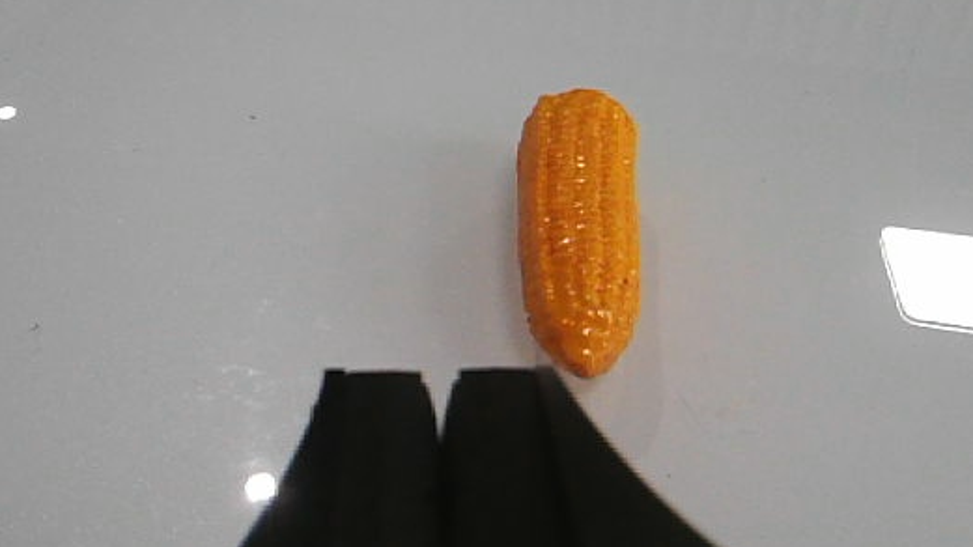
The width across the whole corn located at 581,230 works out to 4 cm.
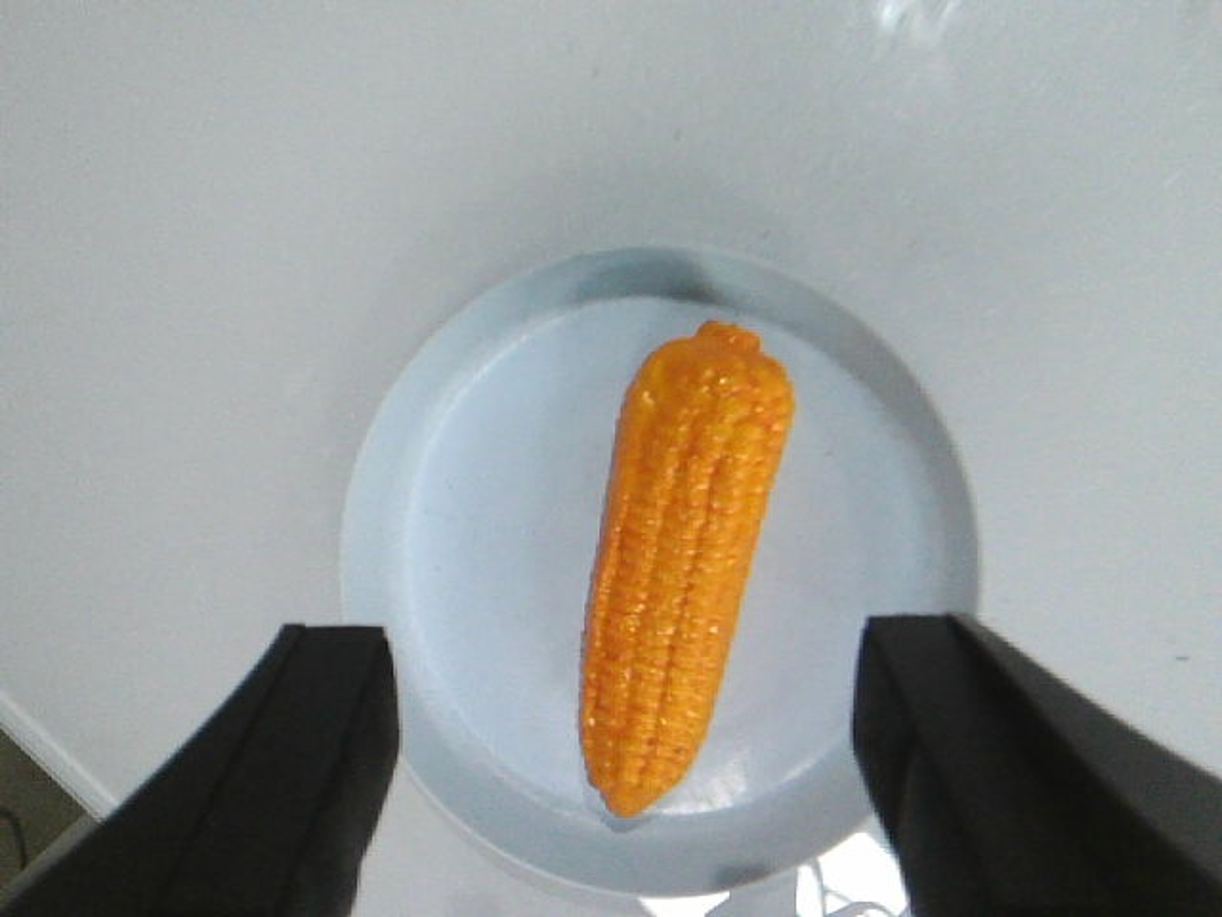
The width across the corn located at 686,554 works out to 4 cm.
